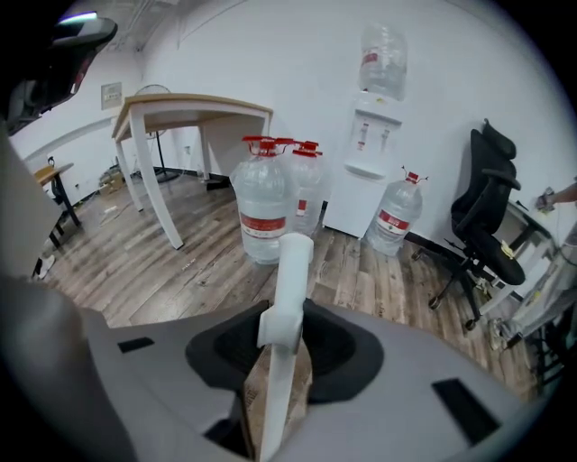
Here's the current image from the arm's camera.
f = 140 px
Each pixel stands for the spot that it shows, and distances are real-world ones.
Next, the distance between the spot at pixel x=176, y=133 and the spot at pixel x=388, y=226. Roughly 2.656 metres.
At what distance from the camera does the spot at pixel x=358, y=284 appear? Roughly 0.586 metres.
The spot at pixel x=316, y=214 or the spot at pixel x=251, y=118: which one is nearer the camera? The spot at pixel x=316, y=214.
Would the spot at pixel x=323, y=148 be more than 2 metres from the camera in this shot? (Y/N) N.
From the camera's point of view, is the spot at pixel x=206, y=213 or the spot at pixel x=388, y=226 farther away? The spot at pixel x=206, y=213.
